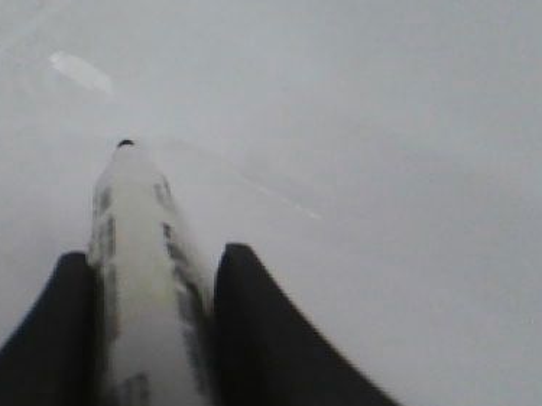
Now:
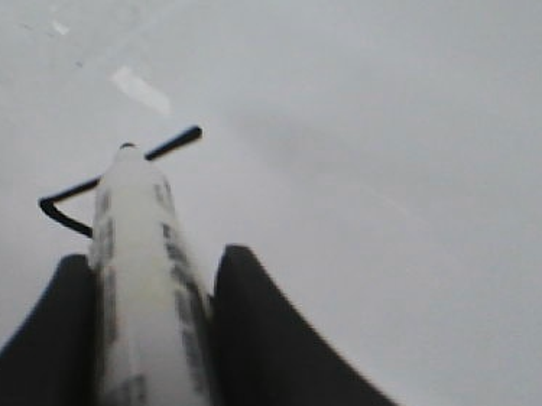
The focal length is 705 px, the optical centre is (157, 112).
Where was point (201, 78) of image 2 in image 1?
[130, 73]
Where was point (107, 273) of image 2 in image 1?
on the gripper
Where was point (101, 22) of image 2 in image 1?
out of view
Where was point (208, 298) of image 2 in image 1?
on the gripper
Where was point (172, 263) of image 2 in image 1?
on the gripper
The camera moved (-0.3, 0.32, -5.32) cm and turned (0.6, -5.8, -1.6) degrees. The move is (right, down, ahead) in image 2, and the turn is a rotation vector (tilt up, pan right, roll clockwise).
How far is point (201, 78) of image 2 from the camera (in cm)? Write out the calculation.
Same point in image 1: (130, 73)
Lens distortion: small
Without the rotation = (130, 73) rotated by (-0.6, 5.8, 1.6) degrees = (202, 81)
Disparity in y = 81 − 78 = 3 px, too small to triangulate
Estimated depth ≈ 22.1 cm
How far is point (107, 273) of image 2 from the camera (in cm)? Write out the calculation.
Same point in image 1: it moves with the camera, so can't triangulate
Estimated depth ≈ 10.3 cm
